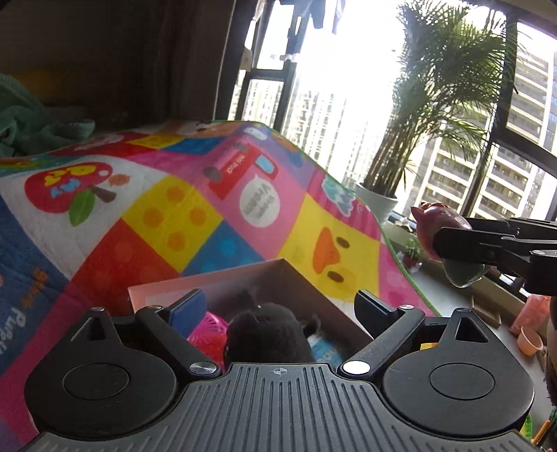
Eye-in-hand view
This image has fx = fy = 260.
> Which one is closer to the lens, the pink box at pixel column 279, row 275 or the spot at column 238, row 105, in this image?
the pink box at pixel column 279, row 275
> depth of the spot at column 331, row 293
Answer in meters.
0.408 m
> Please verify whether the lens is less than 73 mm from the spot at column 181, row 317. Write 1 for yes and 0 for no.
0
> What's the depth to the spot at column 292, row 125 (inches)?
102.3 in
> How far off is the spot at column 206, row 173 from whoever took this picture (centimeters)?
35.2 cm
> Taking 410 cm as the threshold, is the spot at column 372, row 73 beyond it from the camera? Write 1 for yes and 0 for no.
0
